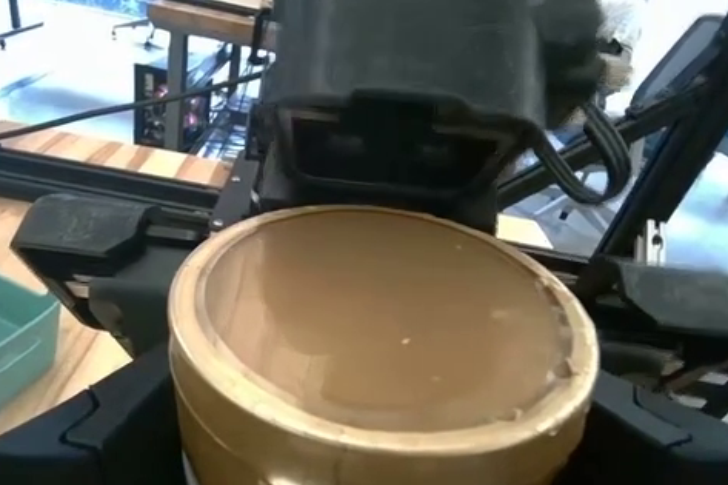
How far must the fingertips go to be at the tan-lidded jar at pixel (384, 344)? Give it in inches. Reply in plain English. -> The straight-line distance between the gripper tips and the tan-lidded jar at pixel (384, 344) is 1.4 in.
